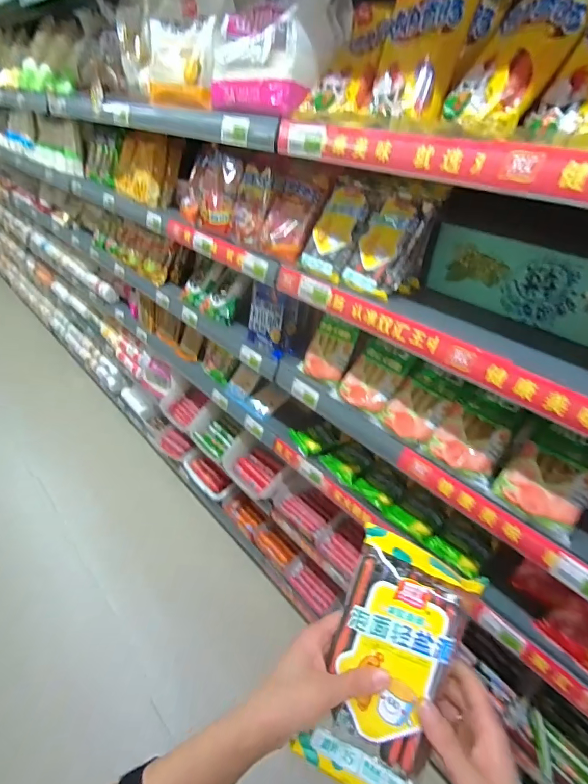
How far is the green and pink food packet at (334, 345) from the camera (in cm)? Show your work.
Edges: (344, 322), (316, 380)
Actual size ≈ 14.3 cm
Size in the image = √((344 - 316)² + (380 - 322)²) = 64 px
Focal length ≈ 390 px
Distance from the camera = focal length × actual size / size in the image = 390 × 14.3 / 64 = 87.1 cm
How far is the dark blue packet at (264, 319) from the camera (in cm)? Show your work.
Edges: (256, 282), (276, 356)
Actual size ≈ 18.3 cm
Size in the image = √((276 - 256)² + (356 - 282)²) = 77 px
Distance from the camera = focal length × actual size / size in the image = 390 × 18.3 / 77 = 92.7 cm
